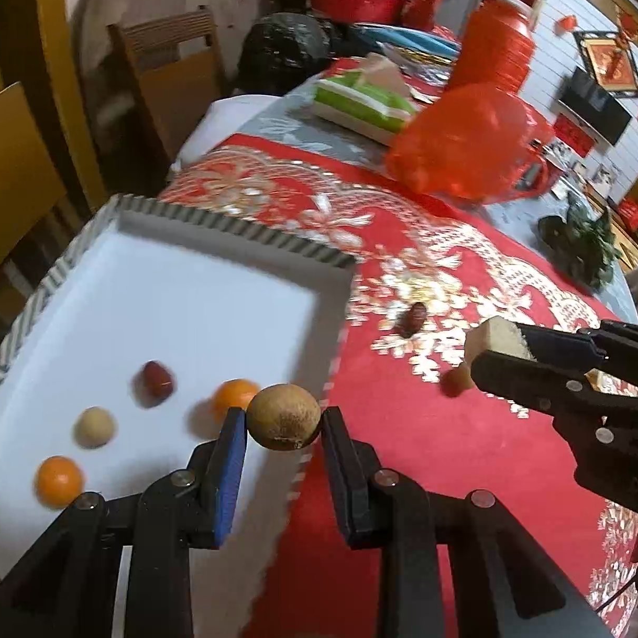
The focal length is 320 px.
[INFO] true width of the brown fruit: 2.7cm
[INFO] the pale ball at (94, 426) / the brown fruit at (283, 416) distance: 13.5cm
[INFO] the red date distance to camera: 19.2cm
[INFO] camera range to the pale ball: 16.9cm
[INFO] distance from the tray at (161, 316) to the red date at (154, 382): 6.1cm
[INFO] range to the brown fruit: 11.0cm
